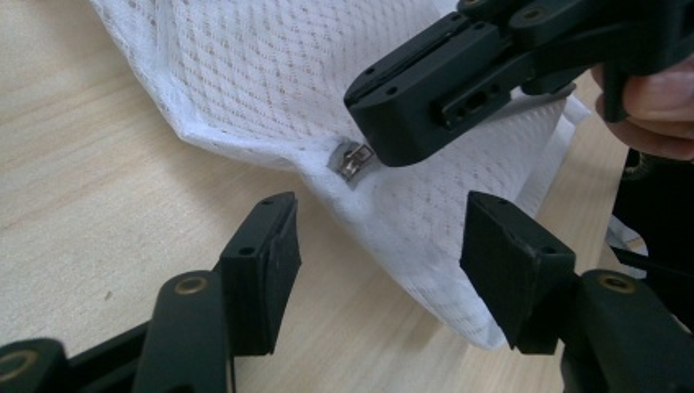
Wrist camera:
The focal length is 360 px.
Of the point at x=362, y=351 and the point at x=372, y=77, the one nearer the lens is the point at x=372, y=77.
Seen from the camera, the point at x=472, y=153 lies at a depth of 17.2 centimetres.
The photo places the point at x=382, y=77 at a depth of 9.6 centimetres.
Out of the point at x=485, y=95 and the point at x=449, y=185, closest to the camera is the point at x=485, y=95.
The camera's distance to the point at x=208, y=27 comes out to 13.7 centimetres.
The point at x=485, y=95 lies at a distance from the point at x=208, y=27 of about 10.9 centimetres.
